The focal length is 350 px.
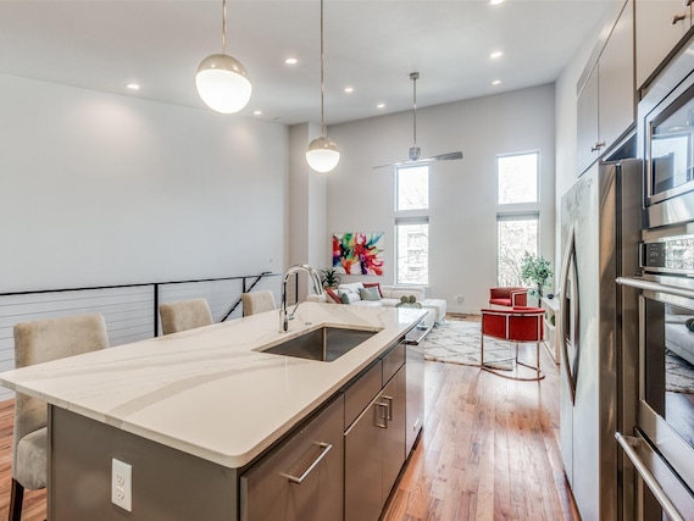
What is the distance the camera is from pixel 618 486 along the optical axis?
134cm

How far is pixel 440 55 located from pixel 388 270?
4.22 metres

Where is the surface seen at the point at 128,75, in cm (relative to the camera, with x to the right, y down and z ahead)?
(-275, -234, 431)

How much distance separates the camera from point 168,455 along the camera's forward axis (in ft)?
2.78

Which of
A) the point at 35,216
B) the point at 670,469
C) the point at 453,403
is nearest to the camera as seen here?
the point at 670,469

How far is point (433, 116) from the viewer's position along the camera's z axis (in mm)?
7255

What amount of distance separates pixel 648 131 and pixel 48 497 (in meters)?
2.35

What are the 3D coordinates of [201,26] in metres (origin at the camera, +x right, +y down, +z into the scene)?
(-1.54, -2.48, 3.65)

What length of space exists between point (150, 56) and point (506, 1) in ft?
13.2

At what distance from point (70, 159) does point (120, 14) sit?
1866 millimetres

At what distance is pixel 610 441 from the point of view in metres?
1.36

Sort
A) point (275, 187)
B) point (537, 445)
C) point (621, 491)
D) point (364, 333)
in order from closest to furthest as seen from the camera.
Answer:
point (621, 491), point (364, 333), point (537, 445), point (275, 187)

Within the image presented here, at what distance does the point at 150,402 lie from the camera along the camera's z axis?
0.98 m

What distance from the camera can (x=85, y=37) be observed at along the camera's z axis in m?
3.55

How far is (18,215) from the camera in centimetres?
377

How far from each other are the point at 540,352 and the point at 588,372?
3.60 meters

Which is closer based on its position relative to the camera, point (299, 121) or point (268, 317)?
point (268, 317)

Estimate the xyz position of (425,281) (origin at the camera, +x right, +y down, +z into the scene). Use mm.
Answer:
(1666, 443, 7499)

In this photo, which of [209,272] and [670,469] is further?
[209,272]

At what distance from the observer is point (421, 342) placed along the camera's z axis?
2.36 meters

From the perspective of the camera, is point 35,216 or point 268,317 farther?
point 35,216

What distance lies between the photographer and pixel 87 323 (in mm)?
1802

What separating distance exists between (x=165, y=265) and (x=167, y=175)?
4.47 ft
